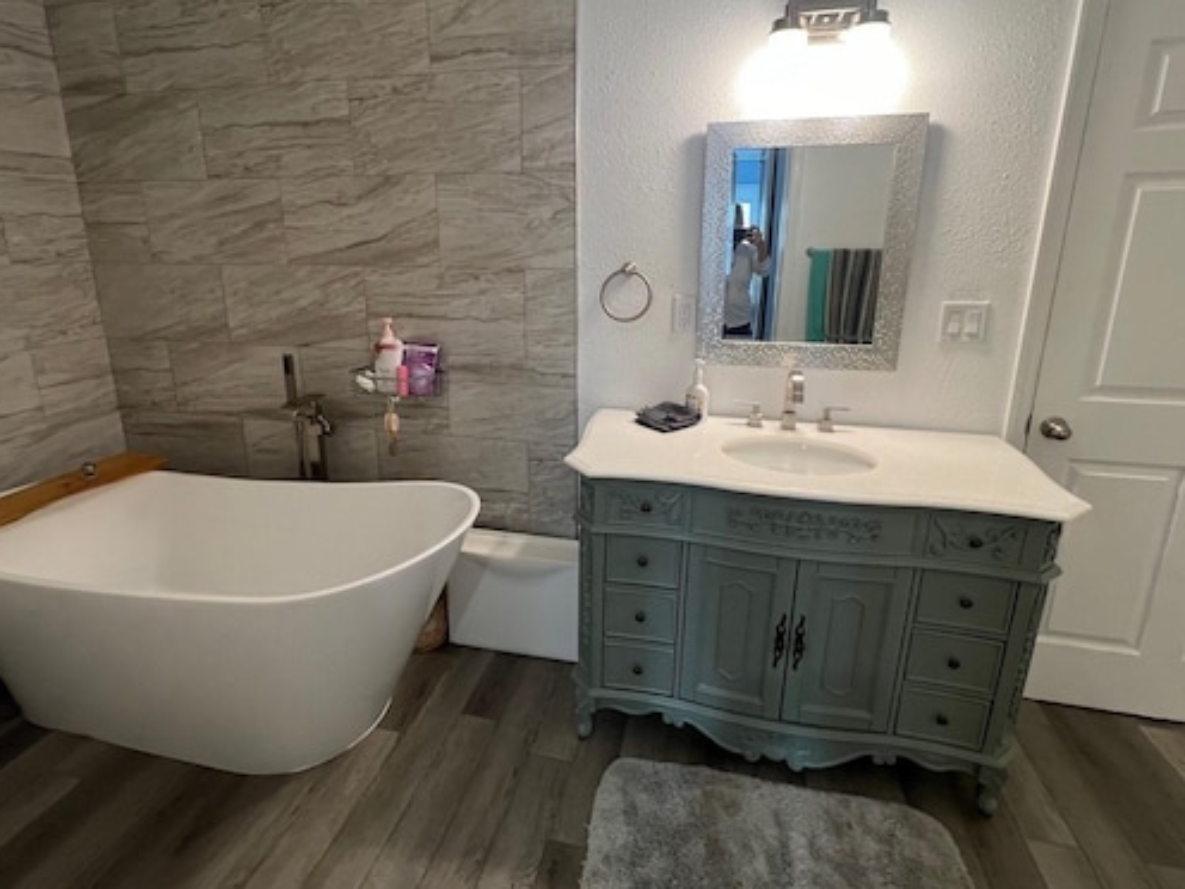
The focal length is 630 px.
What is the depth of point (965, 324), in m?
1.80
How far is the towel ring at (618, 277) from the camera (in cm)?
198.3
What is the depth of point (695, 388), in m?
1.95
